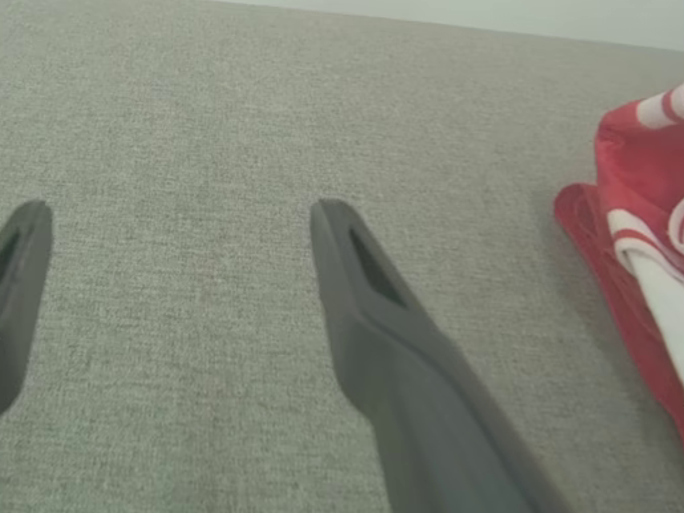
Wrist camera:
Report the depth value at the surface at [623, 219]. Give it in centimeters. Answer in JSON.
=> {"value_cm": 24}
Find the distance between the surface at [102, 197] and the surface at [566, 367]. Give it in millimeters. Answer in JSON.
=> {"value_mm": 174}
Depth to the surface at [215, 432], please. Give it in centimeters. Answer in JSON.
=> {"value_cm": 19}
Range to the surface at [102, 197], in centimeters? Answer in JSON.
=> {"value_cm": 24}
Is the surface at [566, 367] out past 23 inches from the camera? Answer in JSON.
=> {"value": false}
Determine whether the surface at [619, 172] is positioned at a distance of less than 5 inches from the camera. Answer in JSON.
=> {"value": false}
